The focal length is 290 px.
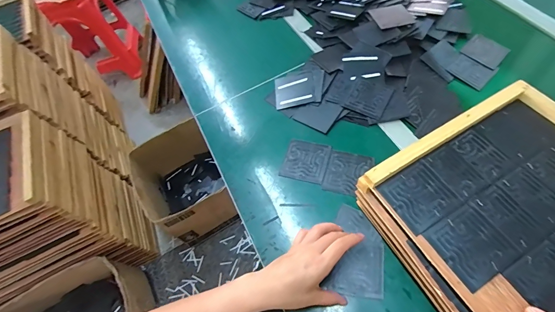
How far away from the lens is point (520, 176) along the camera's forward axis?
1.171 ft

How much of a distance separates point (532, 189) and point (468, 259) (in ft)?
0.444

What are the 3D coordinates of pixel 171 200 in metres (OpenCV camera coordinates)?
(-0.445, 0.192, 1.295)

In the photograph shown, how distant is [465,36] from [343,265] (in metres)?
0.574

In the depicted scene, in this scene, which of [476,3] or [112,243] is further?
[476,3]

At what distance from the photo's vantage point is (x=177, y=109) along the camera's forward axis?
163.1cm

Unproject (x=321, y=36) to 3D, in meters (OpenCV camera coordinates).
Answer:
(0.105, -0.279, 0.682)

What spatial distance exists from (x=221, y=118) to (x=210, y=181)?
722 millimetres

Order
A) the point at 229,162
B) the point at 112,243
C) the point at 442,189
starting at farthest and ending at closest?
the point at 112,243 → the point at 229,162 → the point at 442,189

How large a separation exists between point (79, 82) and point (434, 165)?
55.44 inches

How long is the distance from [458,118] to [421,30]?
28.7 centimetres

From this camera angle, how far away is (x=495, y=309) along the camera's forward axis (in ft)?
0.957

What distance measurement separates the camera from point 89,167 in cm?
102.4

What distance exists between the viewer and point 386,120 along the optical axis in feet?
1.764

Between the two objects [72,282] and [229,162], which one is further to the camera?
[72,282]

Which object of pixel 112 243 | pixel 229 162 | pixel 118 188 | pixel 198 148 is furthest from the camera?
pixel 198 148

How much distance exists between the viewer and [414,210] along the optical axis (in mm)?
358

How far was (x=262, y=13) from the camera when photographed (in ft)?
2.467

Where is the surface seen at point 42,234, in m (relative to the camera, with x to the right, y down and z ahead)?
(-0.626, 0.213, 0.851)

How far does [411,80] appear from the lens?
0.571m

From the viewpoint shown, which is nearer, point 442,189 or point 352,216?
point 442,189

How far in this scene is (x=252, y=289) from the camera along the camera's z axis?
1.221 feet

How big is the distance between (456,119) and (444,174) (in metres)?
0.089
